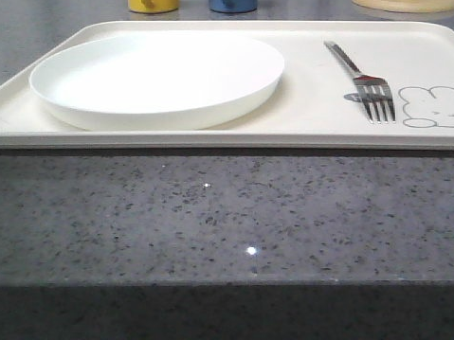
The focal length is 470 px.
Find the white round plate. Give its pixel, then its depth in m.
(74, 82), 0.370 m
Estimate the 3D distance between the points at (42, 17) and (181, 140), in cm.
66.0
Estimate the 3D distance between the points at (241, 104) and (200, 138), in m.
0.043
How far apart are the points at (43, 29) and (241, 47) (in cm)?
54.4
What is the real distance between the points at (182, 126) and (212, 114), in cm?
2.0
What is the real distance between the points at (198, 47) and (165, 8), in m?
0.206
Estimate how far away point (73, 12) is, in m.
0.859
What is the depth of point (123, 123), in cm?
27.3
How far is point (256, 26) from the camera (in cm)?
50.8
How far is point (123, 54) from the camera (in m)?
0.418
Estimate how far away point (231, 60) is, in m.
0.422
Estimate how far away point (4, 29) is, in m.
0.798
